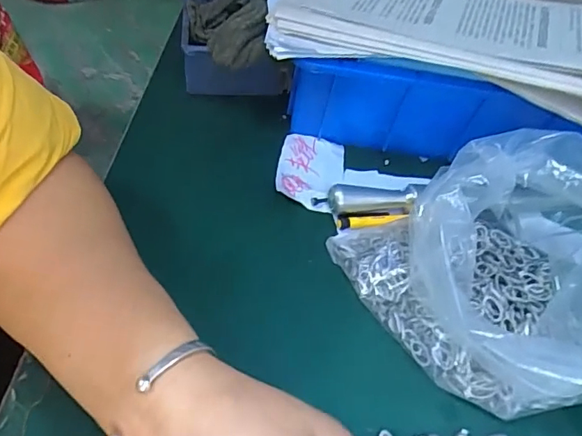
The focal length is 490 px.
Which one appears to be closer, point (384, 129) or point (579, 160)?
point (579, 160)

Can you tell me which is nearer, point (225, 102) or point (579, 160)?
point (579, 160)

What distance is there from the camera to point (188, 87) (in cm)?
43.0

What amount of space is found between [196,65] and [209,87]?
3.0cm

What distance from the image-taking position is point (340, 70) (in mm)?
353

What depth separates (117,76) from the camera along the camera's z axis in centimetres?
169.6

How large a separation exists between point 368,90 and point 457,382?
8.10 inches

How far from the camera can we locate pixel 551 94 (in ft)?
1.073

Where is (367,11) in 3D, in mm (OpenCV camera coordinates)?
(55, -152, 355)

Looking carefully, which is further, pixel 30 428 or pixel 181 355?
pixel 30 428

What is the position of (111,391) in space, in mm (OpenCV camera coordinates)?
(-78, 75, 211)

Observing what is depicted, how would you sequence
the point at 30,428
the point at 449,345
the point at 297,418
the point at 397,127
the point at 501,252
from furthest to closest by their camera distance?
the point at 397,127 → the point at 501,252 → the point at 449,345 → the point at 30,428 → the point at 297,418

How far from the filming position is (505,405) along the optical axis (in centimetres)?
30.0

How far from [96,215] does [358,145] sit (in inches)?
9.29

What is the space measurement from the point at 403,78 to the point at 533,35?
8.9 cm

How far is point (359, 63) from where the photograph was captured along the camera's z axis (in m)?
0.352

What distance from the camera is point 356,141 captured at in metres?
0.421

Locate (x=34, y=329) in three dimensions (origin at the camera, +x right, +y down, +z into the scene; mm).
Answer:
(-131, 57, 241)

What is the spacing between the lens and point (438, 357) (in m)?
0.312

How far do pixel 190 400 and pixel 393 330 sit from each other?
16.7 centimetres

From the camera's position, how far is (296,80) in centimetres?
37.4

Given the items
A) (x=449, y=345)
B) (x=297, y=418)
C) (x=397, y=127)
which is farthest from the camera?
(x=397, y=127)

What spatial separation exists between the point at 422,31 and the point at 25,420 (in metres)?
0.344
